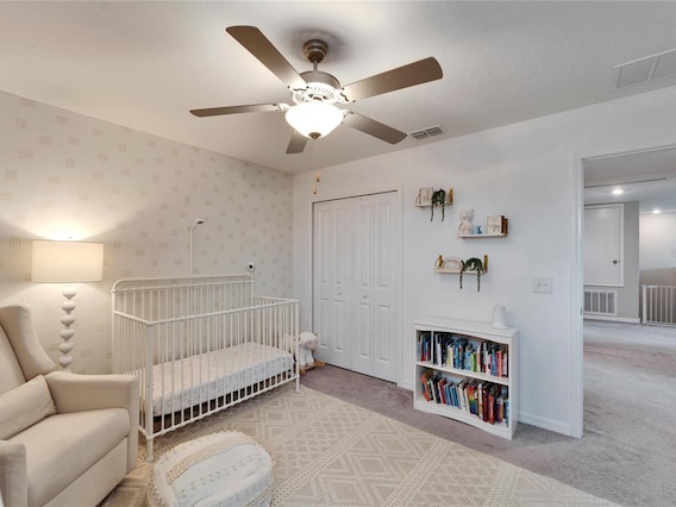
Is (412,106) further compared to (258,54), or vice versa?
(412,106)

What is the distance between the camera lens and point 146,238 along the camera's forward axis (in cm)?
290

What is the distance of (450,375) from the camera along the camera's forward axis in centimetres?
299

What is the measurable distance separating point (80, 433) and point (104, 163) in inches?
80.8

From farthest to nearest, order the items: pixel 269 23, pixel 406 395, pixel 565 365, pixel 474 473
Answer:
pixel 406 395, pixel 565 365, pixel 474 473, pixel 269 23

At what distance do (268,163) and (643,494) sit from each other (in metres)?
3.98

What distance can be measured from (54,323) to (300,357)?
2.25m

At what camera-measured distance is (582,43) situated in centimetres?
168

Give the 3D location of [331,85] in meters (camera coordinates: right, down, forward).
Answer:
(-0.03, -0.81, 1.56)

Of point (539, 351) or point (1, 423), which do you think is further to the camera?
point (539, 351)

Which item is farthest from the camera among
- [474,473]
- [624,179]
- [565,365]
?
[624,179]

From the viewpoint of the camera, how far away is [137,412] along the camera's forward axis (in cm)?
194

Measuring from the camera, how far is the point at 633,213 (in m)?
6.11

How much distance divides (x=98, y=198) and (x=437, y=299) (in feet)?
10.1

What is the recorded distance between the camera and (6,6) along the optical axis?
4.66 feet

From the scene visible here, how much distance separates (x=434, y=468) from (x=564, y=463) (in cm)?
85

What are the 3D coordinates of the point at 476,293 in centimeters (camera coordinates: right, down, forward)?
(122, 35, 289)

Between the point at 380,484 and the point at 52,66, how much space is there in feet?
10.2

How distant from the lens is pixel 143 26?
5.05 feet

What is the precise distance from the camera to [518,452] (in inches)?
87.8

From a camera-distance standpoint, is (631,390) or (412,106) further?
(631,390)

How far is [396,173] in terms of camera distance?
3.38 m

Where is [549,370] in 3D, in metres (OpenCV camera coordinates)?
(1.64, 0.91, 2.55)
